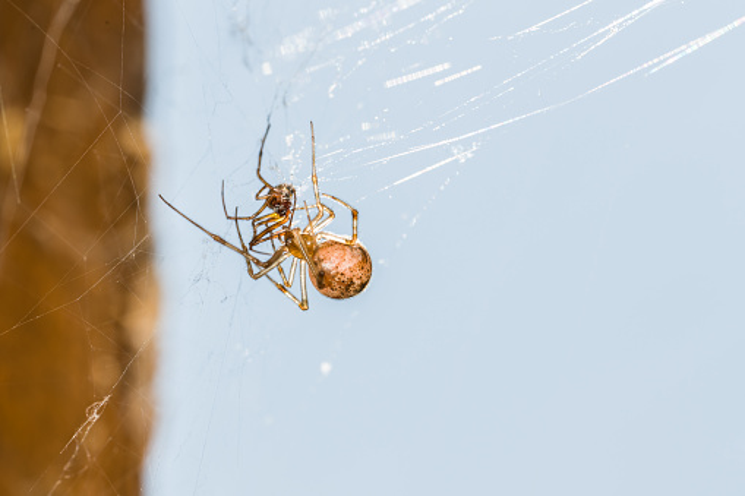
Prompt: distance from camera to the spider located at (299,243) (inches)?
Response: Close to 2.3 inches.

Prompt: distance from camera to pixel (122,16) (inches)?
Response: Close to 2.0 inches.

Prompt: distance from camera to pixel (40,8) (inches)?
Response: Close to 1.9 inches.

